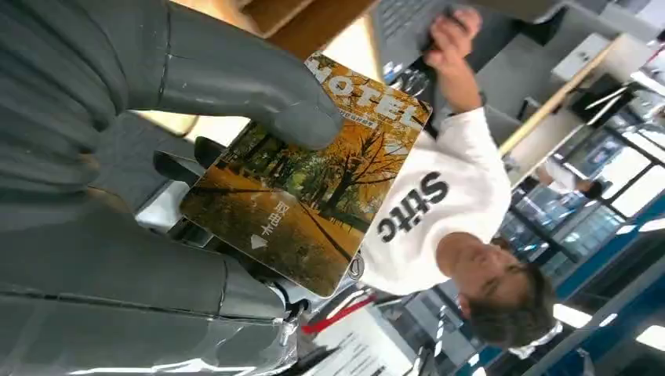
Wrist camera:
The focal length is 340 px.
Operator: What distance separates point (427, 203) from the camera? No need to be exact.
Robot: Maybe 88 cm.
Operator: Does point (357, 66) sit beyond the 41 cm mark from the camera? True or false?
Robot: true
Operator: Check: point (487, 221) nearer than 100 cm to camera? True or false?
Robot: true
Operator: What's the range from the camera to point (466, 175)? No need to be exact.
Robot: Depth: 88 cm.
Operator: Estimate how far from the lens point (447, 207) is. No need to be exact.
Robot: It's roughly 88 cm from the lens.
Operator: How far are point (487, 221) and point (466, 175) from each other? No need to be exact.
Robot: ~13 cm
